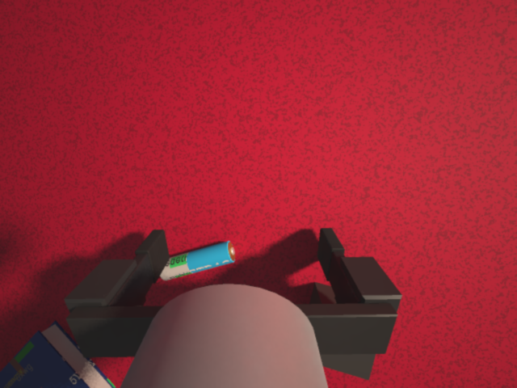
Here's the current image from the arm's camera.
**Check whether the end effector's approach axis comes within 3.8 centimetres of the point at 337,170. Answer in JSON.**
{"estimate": false}

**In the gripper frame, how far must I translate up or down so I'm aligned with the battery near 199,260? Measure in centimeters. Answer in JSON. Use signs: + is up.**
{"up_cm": -1.1}

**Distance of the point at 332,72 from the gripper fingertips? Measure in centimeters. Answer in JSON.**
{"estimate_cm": 12.6}

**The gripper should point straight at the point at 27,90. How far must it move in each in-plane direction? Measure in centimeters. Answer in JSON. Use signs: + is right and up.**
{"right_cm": -16.7, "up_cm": 9.3}

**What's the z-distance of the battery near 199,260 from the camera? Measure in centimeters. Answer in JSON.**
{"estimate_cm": 14.4}

